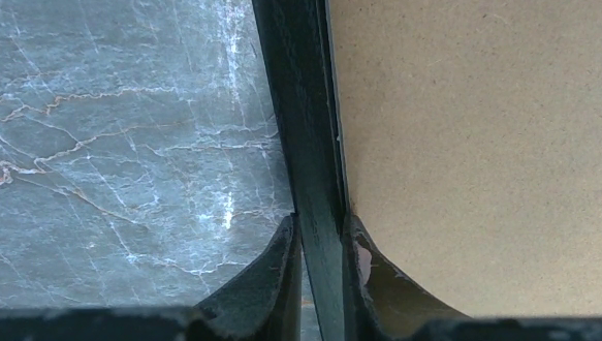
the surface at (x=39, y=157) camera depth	151 mm
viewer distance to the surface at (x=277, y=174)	151 mm
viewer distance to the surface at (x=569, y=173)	136 mm
